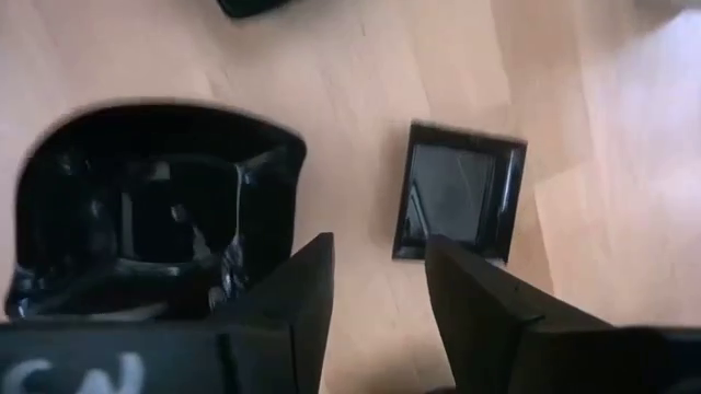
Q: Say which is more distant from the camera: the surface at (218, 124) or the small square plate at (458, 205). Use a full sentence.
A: Between the small square plate at (458, 205) and the surface at (218, 124), the one that lies farther from the camera is the small square plate at (458, 205).
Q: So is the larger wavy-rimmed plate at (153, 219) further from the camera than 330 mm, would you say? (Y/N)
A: N
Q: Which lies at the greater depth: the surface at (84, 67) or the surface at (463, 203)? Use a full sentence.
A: In terms of distance to the camera, between the surface at (84, 67) and the surface at (463, 203) the larger belongs to the surface at (463, 203).
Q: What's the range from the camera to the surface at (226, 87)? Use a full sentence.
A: The depth of the surface at (226, 87) is 148 mm.
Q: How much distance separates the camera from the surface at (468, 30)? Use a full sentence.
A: The z-distance from the camera to the surface at (468, 30) is 175 mm.
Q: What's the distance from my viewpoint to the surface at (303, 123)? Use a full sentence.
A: From the look of it, the surface at (303, 123) is 157 mm from the camera.
